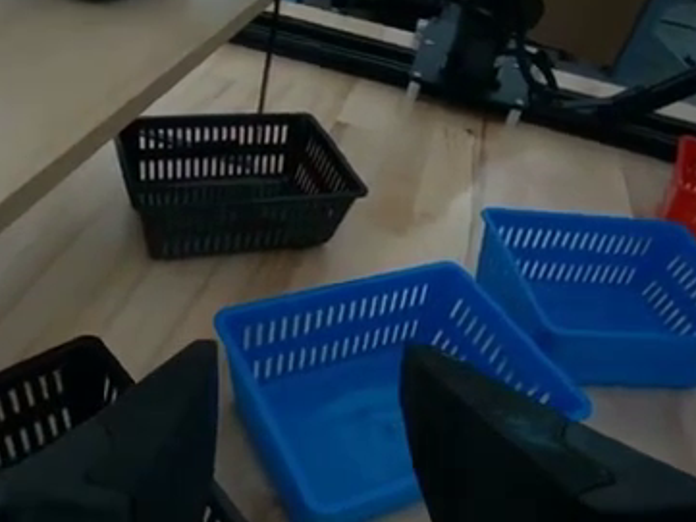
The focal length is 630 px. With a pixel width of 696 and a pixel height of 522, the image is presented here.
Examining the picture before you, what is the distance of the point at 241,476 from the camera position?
0.987ft

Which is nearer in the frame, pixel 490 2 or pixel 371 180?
pixel 371 180

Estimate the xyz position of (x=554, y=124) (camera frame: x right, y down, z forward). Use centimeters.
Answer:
(21.7, -14.6, 70.2)

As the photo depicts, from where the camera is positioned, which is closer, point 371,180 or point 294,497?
point 294,497

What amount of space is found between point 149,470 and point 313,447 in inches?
10.77

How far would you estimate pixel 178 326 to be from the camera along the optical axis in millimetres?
364

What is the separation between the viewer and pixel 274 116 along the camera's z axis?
481 mm

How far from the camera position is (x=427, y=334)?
379 mm

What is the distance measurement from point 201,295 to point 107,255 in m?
0.071

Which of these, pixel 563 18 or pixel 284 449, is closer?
pixel 284 449

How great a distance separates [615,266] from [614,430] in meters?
0.144

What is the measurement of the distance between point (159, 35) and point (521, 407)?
29.8cm

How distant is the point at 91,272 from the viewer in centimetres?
38.0

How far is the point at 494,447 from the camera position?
0.077 metres

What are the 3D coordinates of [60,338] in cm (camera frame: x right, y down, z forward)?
(-16.3, 4.4, 33.6)

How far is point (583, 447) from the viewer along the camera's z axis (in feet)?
0.236

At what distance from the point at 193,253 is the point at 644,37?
7.627 ft

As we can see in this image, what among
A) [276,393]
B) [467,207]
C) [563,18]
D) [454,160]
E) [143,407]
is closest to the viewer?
[143,407]

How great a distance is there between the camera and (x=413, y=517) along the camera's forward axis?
0.310 meters

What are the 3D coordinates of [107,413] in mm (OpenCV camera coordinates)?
(-29, 19, 73)

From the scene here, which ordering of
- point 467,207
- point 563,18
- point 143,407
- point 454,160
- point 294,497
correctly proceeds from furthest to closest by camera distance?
point 563,18, point 454,160, point 467,207, point 294,497, point 143,407

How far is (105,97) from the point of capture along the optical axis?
257 millimetres

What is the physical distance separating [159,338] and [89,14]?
0.184 meters
